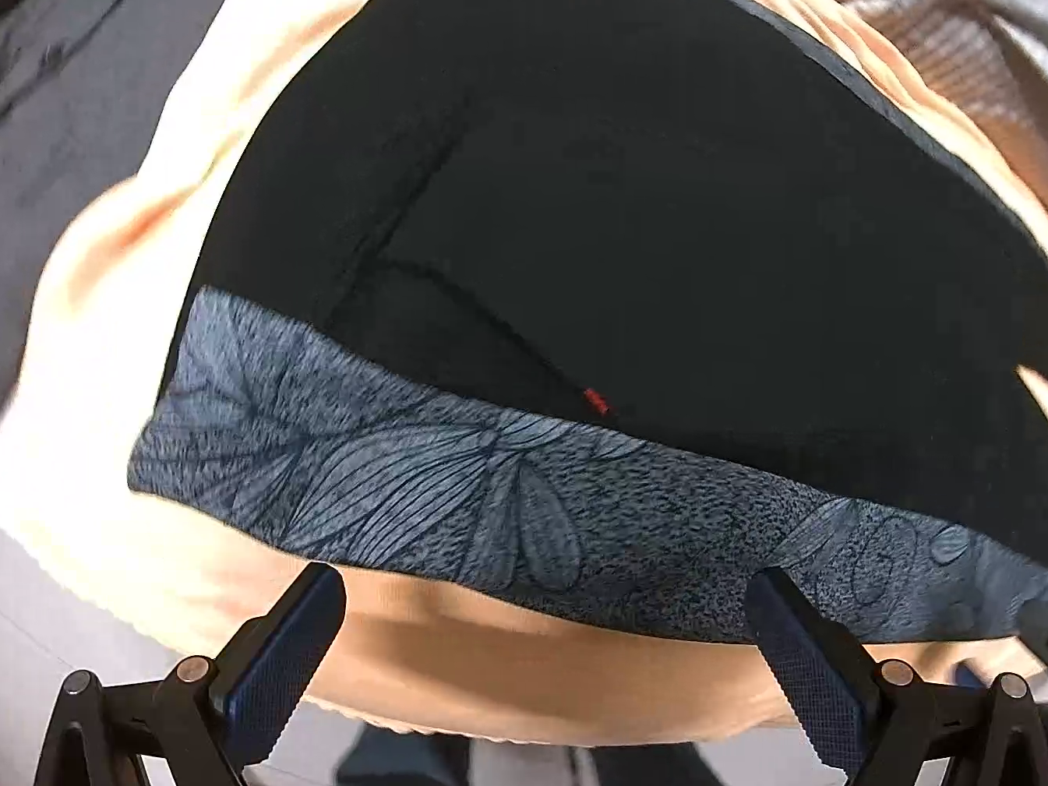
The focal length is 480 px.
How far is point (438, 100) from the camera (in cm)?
14.7
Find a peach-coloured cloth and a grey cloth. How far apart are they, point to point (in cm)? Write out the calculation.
Peach-coloured cloth: pixel (427, 654), depth: about 15.3 cm
Grey cloth: pixel (275, 433), depth: about 12.6 cm
Offset in the image plane: about 8.7 cm
Depth offset = 15.3 - 12.6 = 2.7 cm
Total distance = sqrt(offset in the image plane^2 + depth offset^2) = sqrt(8.7^2 + 2.7^2) = 9.1 cm
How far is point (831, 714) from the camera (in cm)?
6.2
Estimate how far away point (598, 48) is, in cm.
17.2
